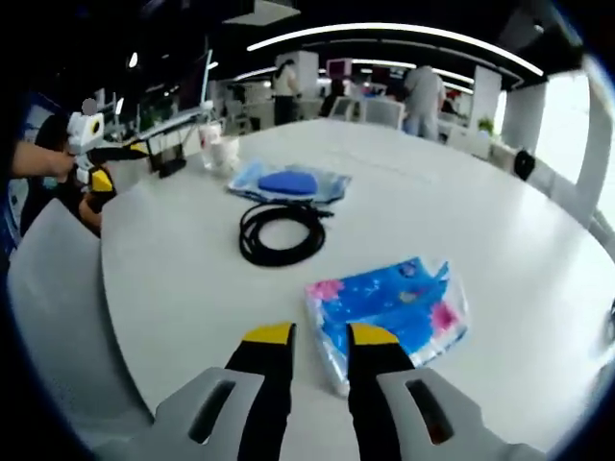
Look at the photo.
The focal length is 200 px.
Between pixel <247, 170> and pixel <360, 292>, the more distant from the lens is pixel <247, 170>.
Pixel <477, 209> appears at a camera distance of 32 centimeters.
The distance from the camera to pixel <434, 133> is 211 centimeters.
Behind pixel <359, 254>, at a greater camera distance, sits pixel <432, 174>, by 21 centimeters.
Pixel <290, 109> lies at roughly 307 centimeters from the camera.
